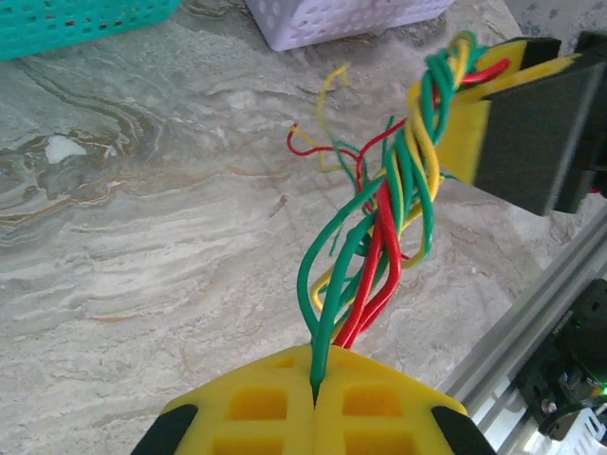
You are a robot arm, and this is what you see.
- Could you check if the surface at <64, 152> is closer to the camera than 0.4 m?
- Yes.
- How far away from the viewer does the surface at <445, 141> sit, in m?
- Approx. 0.154 m.
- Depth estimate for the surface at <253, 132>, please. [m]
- Approx. 0.297 m.
